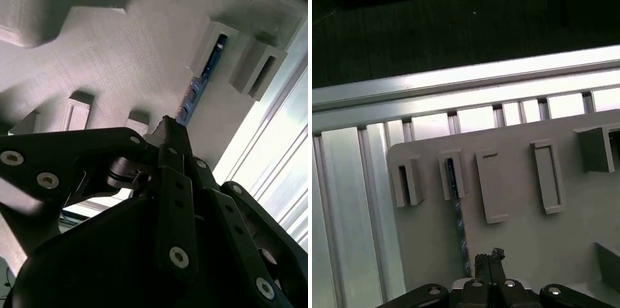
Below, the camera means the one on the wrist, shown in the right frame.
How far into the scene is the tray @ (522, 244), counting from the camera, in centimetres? 21.1
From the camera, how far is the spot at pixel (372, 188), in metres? 0.219
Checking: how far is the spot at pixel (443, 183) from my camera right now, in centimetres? 18.9
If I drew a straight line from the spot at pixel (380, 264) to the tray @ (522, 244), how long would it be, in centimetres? 12.3
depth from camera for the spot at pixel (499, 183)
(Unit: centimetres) 20.4
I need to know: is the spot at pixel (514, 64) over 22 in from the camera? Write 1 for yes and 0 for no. 0
